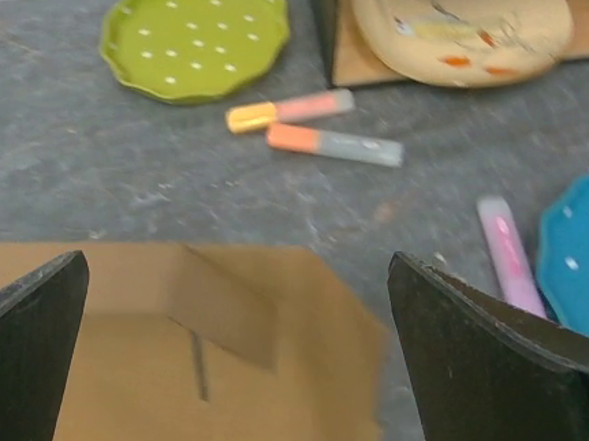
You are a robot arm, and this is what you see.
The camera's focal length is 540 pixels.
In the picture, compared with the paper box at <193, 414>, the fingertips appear higher.
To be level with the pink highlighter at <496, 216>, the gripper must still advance 7 inches.
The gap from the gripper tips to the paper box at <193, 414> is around 9 inches.
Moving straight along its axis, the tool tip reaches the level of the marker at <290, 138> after 10 inches.
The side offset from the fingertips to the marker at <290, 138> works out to 2 inches to the right.
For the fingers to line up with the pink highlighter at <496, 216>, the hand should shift 8 inches to the right.
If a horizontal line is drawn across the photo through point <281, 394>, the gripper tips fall above it.
